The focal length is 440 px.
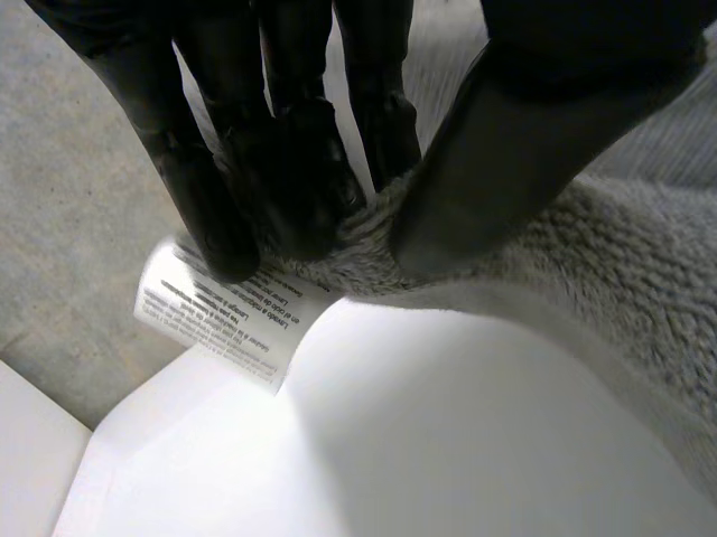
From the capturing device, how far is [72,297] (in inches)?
20.34

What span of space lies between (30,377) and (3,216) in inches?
7.66

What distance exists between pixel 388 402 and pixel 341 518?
84mm

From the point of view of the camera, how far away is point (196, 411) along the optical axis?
0.435 metres

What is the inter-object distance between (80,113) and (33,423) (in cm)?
34.3

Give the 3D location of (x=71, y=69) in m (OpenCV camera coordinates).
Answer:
(-0.304, -0.214, 0.459)

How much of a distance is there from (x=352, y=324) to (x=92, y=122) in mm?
363

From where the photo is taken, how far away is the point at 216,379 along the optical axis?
0.466 m

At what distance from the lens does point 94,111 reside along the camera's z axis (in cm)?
47.6

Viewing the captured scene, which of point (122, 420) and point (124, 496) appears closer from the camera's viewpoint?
point (124, 496)

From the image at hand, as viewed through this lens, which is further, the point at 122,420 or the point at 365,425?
the point at 122,420

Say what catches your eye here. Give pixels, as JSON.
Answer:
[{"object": "towel", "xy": [583, 257]}]

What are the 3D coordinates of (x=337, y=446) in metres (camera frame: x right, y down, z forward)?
(-0.015, 0.119, 0.298)

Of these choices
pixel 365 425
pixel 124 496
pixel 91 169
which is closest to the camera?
pixel 365 425

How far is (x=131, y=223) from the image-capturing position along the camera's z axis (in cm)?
51.7

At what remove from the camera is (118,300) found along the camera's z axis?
1.752ft

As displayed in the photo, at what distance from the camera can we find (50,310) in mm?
512

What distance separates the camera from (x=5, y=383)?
0.489 m
